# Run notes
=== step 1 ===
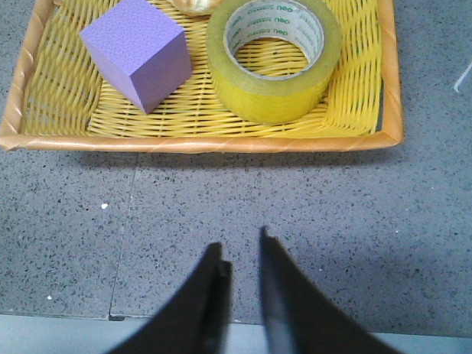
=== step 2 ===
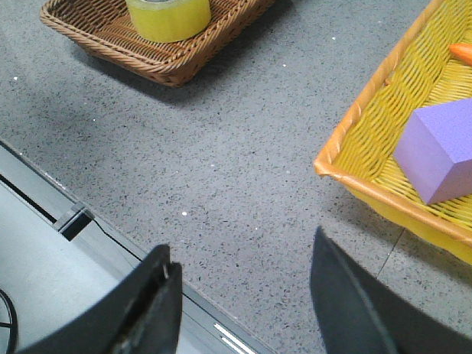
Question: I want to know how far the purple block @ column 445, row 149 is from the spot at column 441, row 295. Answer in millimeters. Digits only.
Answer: 116

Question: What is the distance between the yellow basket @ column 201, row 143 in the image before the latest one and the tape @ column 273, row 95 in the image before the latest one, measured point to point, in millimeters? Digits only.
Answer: 71

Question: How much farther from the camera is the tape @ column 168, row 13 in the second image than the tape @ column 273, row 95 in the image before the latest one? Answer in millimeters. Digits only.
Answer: 187

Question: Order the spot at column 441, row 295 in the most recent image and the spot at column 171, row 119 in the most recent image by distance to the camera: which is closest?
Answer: spot at column 441, row 295 in the most recent image

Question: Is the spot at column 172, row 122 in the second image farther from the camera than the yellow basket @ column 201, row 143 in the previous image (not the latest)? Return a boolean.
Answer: True

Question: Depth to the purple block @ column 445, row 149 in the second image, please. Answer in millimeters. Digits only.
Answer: 292

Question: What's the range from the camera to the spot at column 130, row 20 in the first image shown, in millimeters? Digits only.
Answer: 296

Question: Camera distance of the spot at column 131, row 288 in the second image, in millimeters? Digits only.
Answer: 81

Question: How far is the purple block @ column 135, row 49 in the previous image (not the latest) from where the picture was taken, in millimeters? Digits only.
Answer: 289

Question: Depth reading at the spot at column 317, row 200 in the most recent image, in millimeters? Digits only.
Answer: 366

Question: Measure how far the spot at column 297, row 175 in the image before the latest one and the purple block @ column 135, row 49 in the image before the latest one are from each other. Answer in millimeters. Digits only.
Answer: 166

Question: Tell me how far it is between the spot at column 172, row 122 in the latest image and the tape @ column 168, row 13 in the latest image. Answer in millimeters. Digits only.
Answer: 147

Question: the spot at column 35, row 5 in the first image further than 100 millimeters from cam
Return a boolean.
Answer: True

